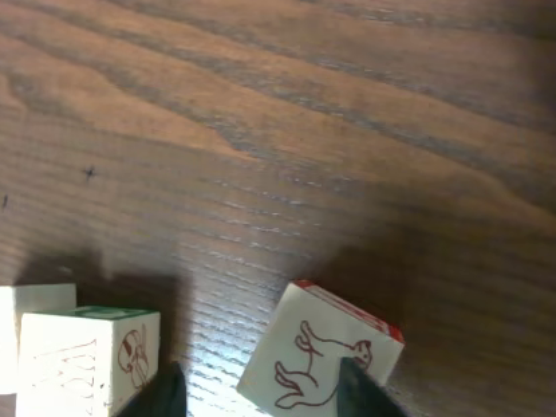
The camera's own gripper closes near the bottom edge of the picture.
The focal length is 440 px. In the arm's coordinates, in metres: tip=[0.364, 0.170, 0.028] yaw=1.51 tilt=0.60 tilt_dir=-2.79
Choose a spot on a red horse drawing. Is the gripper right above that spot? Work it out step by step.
Red horse drawing: pixel (314, 361)
Spot straight below the gripper: (266, 385)
Error right in the image ≈ 0.012 m
Error up in the image ≈ 0.007 m
Image right, in the arm's axes = (cos(yaw), sin(yaw)) = (cos(1.51), sin(1.51)) = (0.061, 0.998)
Image up, in the arm's axes = (-sin(yaw), cos(yaw)) = (-0.998, 0.061)
Move = error right × image right + error up × image up = 0.012 × (0.061, 0.998) + 0.007 × (-0.998, 0.061) = (-0.006, 0.012) m
New position = tip + move = (0.364, 0.170) + (-0.006, 0.012) = (0.358, 0.182) m
Length of the move = √((-0.006)² + 0.012²) = 0.013 m
Lined up (within 0.02 m)? 0.013 < 0.02, so yes
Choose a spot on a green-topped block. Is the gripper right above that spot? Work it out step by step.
Green-topped block: pixel (86, 368)
Spot straight below the gripper: (266, 385)
Error right in the image ≈ -0.049 m
Error up in the image ≈ 0.003 m
Image right, in the arm's axes = (cos(yaw), sin(yaw)) = (cos(1.51), sin(1.51)) = (0.061, 0.998)
Image up, in the arm's axes = (-sin(yaw), cos(yaw)) = (-0.998, 0.061)
Move = error right × image right + error up × image up = -0.049 × (0.061, 0.998) + 0.003 × (-0.998, 0.061) = (-0.006, -0.049) m
New position = tip + move = (0.364, 0.170) + (-0.006, -0.049) = (0.358, 0.121) m
Length of the move = √((-0.006)² + (-0.049)²) = 0.049 m
Lined up (within 0.02 m)? 0.049 ≥ 0.02, so no
